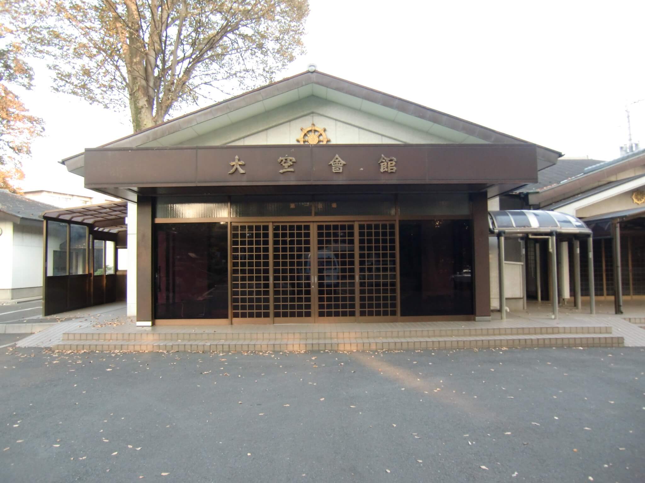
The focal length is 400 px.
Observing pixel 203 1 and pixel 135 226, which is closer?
pixel 135 226

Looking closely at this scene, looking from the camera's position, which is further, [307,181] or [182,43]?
[182,43]

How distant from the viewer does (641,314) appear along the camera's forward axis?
393 inches

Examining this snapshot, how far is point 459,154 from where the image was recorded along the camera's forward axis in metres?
7.72

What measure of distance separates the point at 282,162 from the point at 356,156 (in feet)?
4.62

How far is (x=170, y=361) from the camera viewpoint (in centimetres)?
701

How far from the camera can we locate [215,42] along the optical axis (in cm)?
1367

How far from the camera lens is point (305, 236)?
9195mm

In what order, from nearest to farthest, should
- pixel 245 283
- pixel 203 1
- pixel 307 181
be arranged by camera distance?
pixel 307 181 < pixel 245 283 < pixel 203 1

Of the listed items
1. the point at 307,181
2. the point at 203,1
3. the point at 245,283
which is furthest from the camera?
the point at 203,1

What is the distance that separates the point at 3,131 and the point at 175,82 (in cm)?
1201

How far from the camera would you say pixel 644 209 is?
31.8ft

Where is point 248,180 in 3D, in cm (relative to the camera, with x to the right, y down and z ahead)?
(-141, -118, 770)

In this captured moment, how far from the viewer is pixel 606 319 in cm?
947

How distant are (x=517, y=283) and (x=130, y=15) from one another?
13.7m

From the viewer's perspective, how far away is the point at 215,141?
30.6 ft

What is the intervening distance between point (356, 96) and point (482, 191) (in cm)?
348

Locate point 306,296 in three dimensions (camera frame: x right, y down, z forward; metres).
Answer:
(-0.36, 1.26, 9.19)

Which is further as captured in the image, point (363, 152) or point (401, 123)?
point (401, 123)

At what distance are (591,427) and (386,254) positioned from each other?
5.49 m

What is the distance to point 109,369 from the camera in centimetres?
653

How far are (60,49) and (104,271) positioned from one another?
7.24 meters

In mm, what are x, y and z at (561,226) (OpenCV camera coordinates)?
(5480, -350, 9203)
